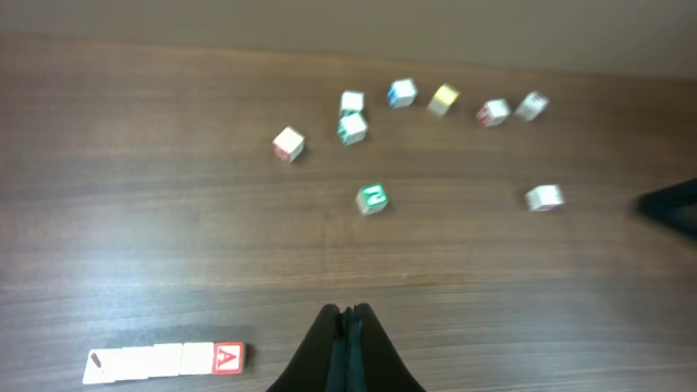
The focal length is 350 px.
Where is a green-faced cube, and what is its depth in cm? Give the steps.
Position in the image: (371, 199)
Opposite edges: (357, 204), (386, 194)
Span in the image = √((386 - 357)² + (204 - 194)²) = 31 px
Physical span ≈ 4.2 cm
Depth = focal length × physical span / span in the image = 350 × 4.2 / 31 = 47.4 cm
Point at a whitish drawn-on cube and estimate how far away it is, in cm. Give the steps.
Position in the image: (289, 142)
Opposite edges: (277, 155), (299, 134)
Span in the image = √((299 - 277)² + (155 - 134)²) = 30 px
Physical span ≈ 4.3 cm
Depth = focal length × physical span / span in the image = 350 × 4.3 / 30 = 50.2 cm
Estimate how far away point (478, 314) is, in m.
0.456
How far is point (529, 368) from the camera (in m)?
0.439
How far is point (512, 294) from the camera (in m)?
0.474
